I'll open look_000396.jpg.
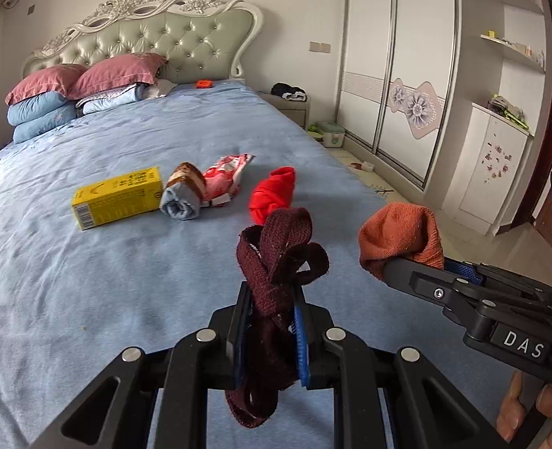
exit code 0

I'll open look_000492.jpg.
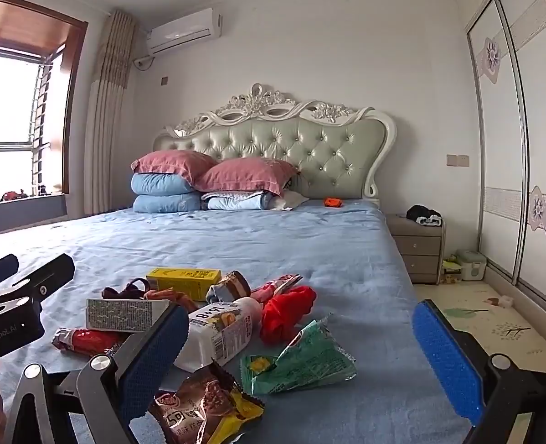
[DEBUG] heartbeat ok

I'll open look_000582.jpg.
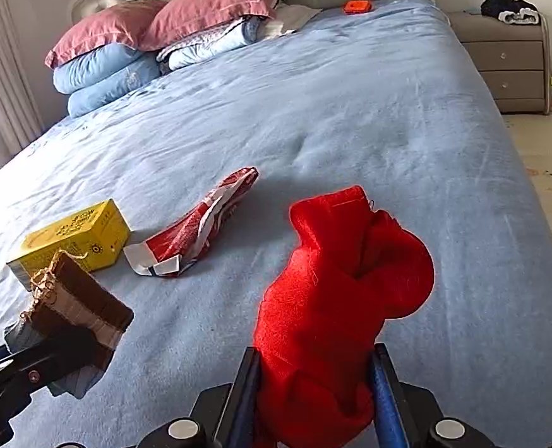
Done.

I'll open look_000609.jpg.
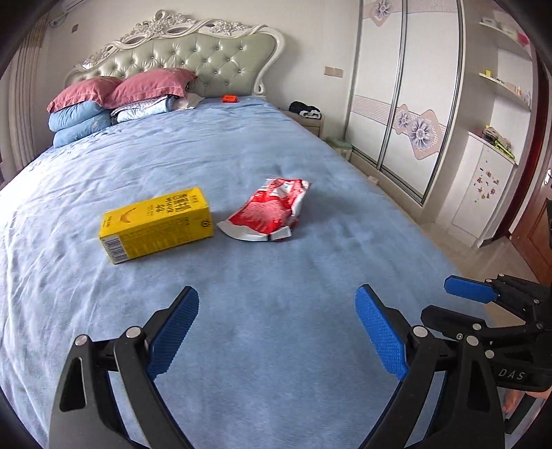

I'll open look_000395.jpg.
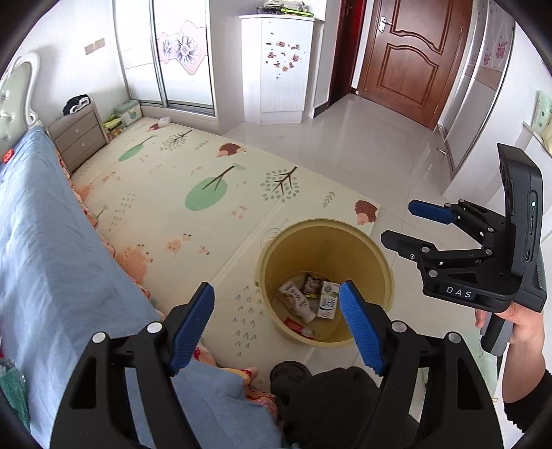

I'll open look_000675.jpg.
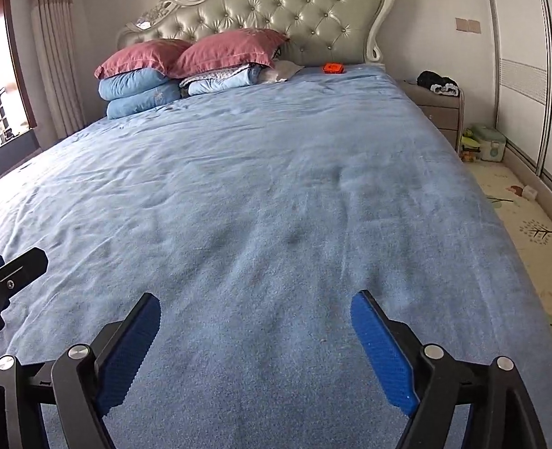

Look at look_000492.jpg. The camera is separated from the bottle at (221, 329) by 249 mm.
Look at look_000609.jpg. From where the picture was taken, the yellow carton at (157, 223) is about 179 mm away.
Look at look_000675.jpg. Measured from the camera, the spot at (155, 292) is 209 mm away.
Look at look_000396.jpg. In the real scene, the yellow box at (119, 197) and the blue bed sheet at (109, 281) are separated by 109 mm, point to point.
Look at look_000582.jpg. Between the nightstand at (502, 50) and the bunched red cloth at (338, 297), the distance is 1622 mm.
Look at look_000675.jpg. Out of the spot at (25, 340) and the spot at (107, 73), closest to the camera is the spot at (25, 340).
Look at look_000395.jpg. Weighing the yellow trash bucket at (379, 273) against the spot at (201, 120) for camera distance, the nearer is the yellow trash bucket at (379, 273).
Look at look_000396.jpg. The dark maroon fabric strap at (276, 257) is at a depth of 104 mm.
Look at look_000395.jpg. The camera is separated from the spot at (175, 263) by 688 mm.
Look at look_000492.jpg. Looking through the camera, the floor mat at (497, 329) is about 978 mm away.
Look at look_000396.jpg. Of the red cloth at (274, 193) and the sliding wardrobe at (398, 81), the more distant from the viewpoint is the sliding wardrobe.
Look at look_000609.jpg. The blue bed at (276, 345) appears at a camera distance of 137 mm.
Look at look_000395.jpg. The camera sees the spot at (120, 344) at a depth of 63 mm.
